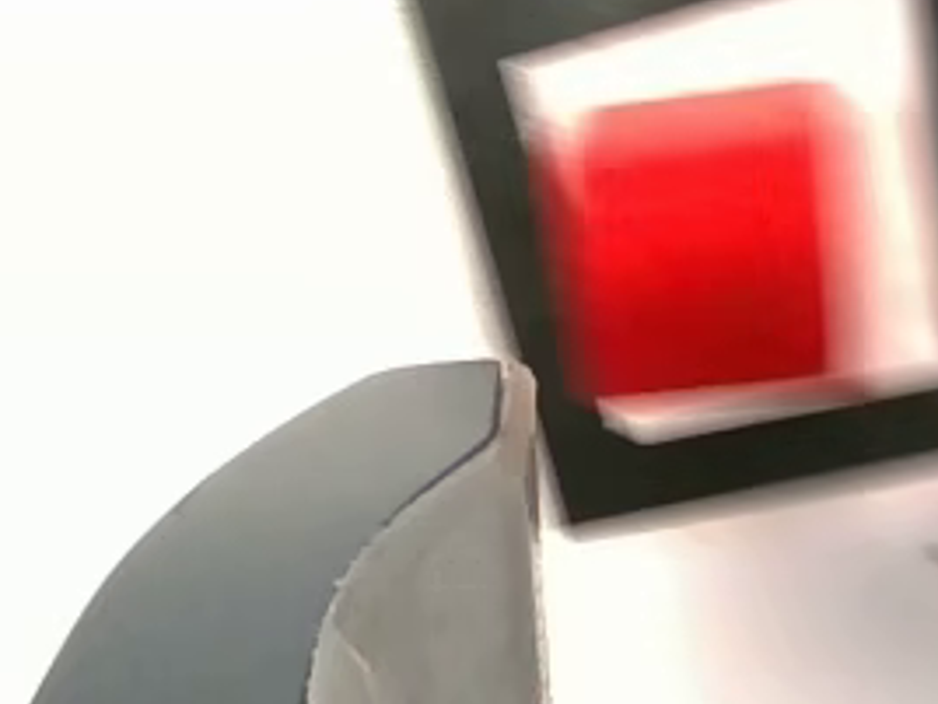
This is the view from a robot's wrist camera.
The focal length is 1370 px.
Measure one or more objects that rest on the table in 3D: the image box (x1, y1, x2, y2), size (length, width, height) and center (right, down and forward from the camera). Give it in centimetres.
1. red cube: [542, 84, 850, 399]; [4.3, 3.8, 4.1]; [3.6, -2.0, 21.8] cm

